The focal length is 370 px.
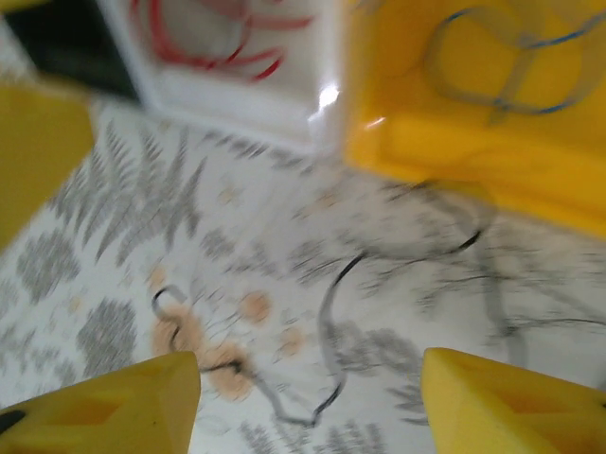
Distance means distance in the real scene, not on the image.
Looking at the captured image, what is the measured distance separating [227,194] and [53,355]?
0.181 meters

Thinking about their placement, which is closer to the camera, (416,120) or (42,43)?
(416,120)

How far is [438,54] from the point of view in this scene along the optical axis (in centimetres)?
16.7

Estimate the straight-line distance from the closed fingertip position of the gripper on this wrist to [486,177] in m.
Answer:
0.086

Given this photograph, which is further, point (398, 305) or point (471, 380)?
point (398, 305)

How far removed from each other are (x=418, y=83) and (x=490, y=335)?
0.114 m

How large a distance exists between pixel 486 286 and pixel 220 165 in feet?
0.511

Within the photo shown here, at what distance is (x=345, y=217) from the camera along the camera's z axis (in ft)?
0.605

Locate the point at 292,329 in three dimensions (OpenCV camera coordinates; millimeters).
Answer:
(-7, 53, 189)

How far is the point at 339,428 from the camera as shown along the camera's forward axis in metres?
0.173

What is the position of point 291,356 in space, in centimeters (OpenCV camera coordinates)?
(-0.7, 6.6, 18.7)

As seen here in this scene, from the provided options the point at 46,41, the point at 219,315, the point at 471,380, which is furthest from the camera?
the point at 46,41

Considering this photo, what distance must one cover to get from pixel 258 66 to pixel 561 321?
19.5 cm

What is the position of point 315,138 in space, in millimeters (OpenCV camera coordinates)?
(4, -36, 151)

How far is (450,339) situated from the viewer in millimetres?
158

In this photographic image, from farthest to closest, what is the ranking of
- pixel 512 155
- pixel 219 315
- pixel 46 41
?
pixel 46 41, pixel 219 315, pixel 512 155

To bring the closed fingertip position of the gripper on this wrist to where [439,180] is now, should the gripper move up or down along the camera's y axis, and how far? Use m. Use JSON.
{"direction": "up", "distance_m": 0.053}

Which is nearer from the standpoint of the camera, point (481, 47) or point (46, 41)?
point (481, 47)

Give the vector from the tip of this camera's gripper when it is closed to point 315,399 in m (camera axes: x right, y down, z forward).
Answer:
(0.004, 0.049, 0.086)

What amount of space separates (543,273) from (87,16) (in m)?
0.238

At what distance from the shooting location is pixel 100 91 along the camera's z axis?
8.68 inches

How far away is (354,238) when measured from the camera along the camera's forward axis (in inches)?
7.13

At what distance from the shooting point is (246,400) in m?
0.194

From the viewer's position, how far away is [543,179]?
0.117 m

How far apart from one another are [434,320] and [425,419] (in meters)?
0.043

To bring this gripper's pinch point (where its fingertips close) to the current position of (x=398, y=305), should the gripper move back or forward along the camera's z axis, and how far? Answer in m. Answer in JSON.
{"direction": "forward", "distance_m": 0.076}

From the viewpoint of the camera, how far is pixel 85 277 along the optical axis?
0.846 ft
